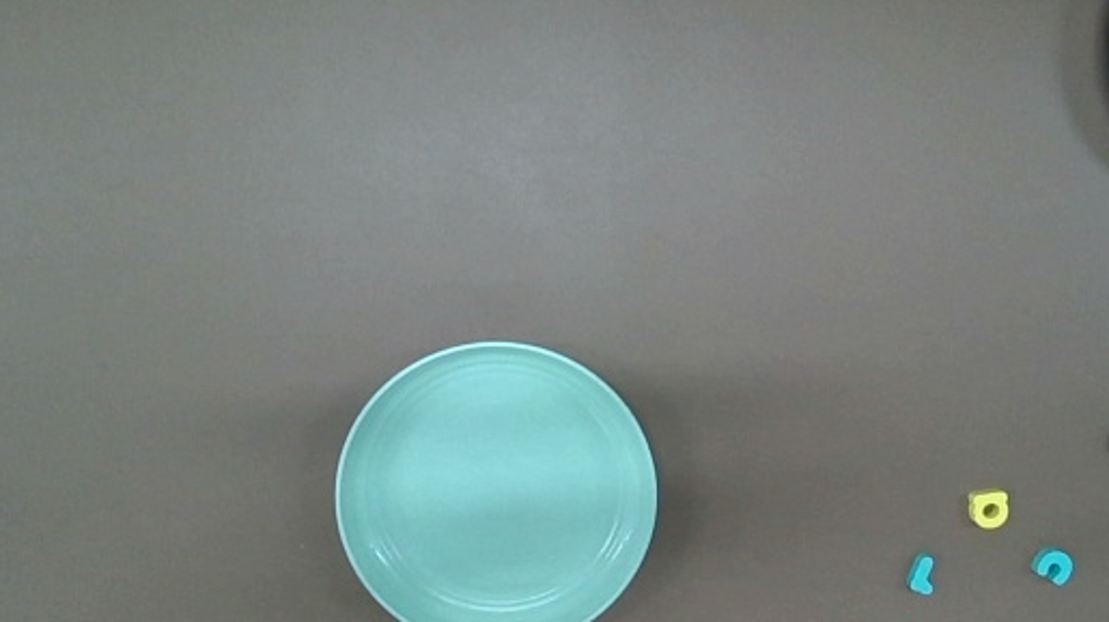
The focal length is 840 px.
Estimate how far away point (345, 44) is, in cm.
50.3
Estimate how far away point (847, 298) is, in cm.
54.4
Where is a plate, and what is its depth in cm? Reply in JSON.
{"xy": [498, 491], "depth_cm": 53.8}
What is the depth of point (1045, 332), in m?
0.56
